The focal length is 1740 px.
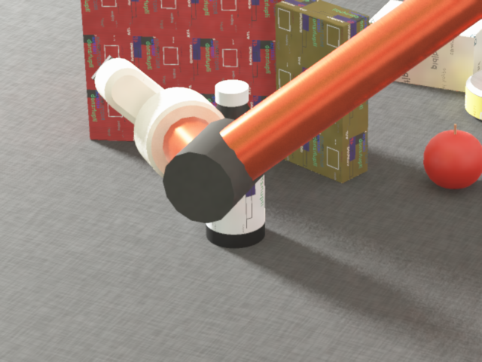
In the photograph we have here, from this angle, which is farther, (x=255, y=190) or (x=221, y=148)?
(x=255, y=190)

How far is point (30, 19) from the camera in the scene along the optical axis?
7.031ft

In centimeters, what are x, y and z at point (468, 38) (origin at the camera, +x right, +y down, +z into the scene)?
(24.8, -15.5, 188.9)

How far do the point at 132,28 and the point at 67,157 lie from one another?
5.94 inches

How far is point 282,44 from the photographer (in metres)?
1.72

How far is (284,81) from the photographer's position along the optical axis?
68.44 inches

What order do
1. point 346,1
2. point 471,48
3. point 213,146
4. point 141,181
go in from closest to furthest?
point 213,146 → point 141,181 → point 471,48 → point 346,1

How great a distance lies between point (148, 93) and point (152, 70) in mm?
445

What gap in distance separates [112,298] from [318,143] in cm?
30.7

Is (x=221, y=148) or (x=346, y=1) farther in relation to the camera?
(x=346, y=1)

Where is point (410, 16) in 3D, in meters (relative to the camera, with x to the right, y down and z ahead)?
(0.120, -0.116, 1.227)

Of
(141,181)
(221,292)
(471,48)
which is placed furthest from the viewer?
(471,48)

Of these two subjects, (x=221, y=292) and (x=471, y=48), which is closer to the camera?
(x=221, y=292)

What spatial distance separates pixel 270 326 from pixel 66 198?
12.45 inches

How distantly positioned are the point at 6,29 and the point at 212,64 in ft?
1.43

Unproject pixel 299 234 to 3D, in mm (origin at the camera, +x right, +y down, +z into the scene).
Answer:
(55, 50, 1637)

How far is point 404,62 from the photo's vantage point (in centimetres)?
123.2

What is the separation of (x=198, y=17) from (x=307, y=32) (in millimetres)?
126

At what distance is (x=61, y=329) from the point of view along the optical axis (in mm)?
1493

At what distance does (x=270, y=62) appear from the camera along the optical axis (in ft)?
5.78

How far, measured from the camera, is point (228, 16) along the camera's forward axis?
5.730 feet

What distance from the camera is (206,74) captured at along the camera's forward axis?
177.8cm

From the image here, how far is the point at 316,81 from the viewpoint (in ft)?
4.04
